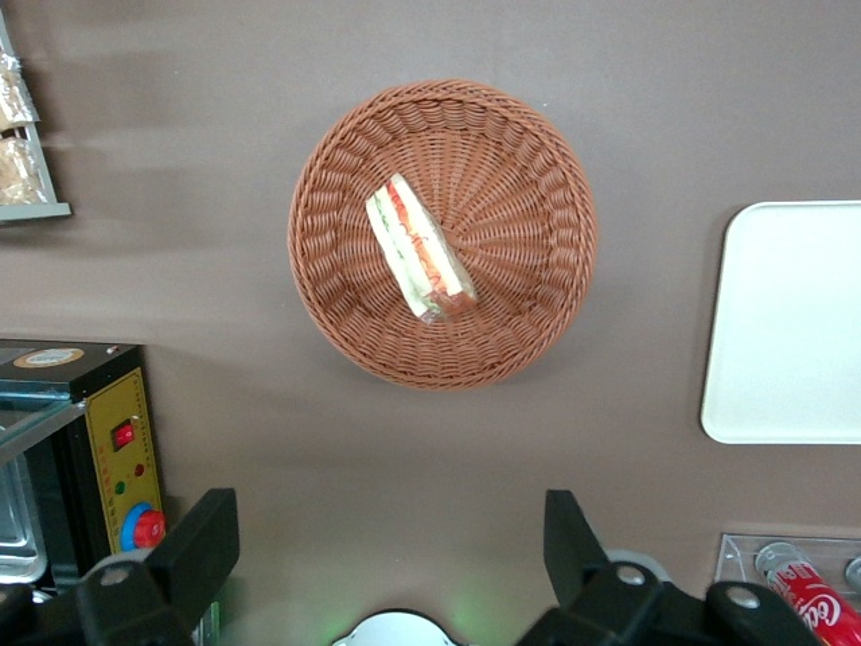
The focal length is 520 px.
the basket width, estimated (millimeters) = 290
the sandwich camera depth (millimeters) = 451
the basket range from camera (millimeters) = 520
